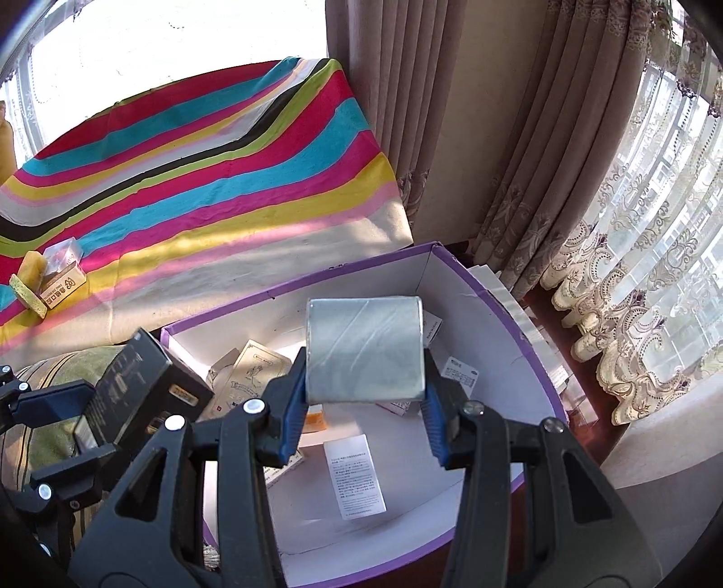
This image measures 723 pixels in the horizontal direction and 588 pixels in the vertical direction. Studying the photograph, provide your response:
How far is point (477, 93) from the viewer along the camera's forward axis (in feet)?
1.809

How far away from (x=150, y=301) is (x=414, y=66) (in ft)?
1.905

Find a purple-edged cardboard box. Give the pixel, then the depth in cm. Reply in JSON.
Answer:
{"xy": [490, 343], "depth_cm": 26.5}

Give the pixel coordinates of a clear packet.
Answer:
(63,254)

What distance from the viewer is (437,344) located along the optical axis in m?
0.322

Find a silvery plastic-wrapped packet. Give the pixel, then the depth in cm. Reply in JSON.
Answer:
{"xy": [366, 348], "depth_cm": 9.7}

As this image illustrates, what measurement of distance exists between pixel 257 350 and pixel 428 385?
0.218 meters

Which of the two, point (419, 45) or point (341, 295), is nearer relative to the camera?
point (341, 295)

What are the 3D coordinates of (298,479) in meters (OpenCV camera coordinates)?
(-0.070, 0.203, 0.228)

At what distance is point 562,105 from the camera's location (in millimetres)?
478

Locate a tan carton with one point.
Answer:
(63,287)

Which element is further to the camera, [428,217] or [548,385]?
[428,217]

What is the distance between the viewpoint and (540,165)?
624 millimetres

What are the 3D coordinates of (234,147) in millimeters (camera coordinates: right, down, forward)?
(-241, -246, 427)

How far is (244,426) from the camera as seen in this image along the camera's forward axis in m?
0.066

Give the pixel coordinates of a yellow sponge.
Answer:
(30, 285)

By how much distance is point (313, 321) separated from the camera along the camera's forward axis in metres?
0.100

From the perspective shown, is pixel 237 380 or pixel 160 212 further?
pixel 160 212

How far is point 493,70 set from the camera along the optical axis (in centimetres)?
49.7

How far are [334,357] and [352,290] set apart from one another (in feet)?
0.650

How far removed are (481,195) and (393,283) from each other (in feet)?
2.476

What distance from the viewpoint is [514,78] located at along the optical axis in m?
0.528
